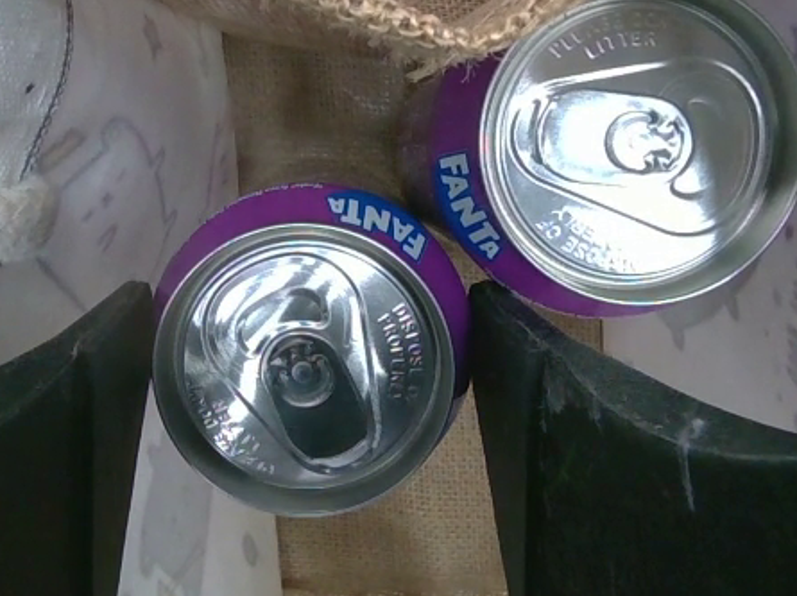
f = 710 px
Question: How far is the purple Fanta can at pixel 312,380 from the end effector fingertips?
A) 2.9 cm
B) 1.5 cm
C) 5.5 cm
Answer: A

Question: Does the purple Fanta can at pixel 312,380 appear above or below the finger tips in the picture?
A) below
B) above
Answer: A

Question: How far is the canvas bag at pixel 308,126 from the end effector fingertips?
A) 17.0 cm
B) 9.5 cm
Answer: B

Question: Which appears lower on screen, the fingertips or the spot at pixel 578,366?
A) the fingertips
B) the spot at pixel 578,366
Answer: B

